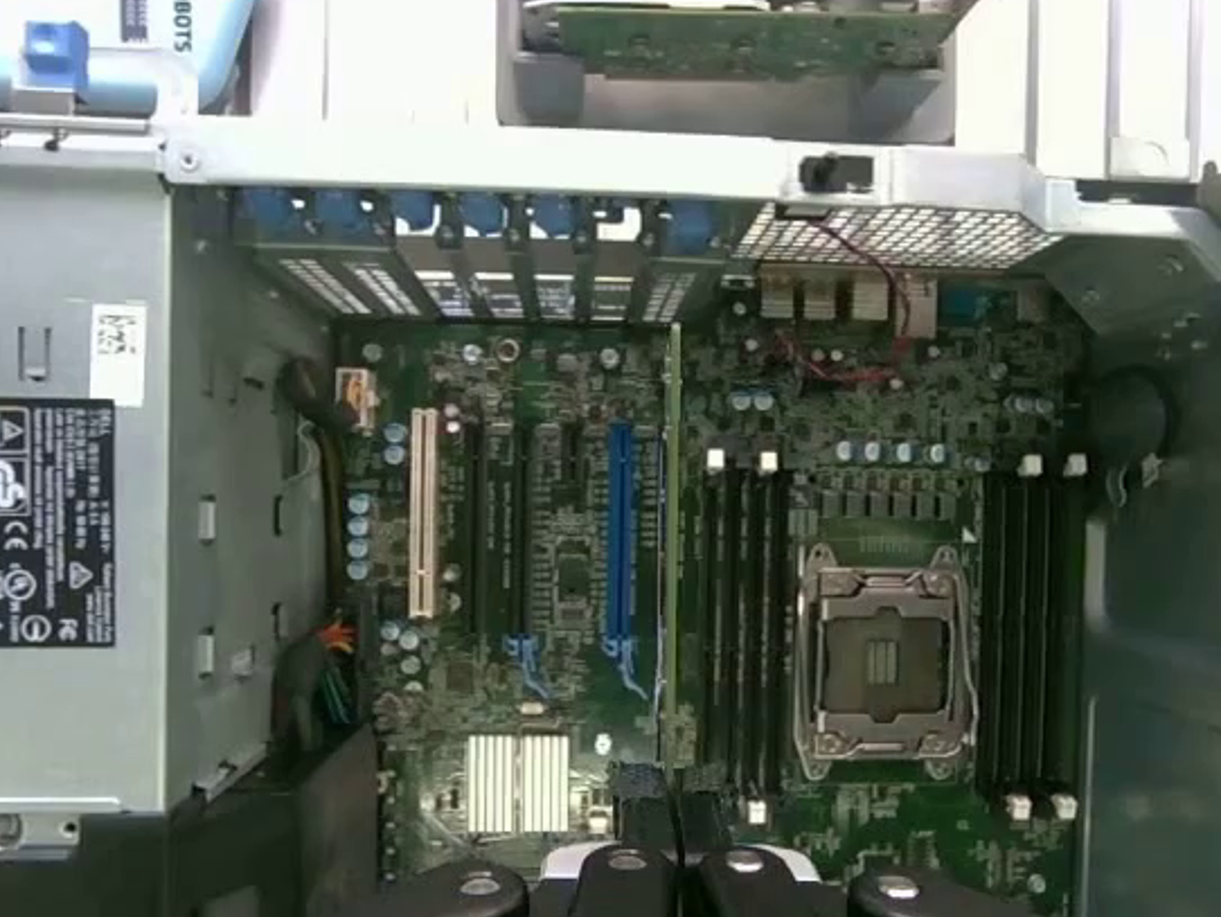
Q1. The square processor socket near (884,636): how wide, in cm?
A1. 7.7 centimeters

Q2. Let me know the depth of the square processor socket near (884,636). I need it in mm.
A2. 385 millimeters

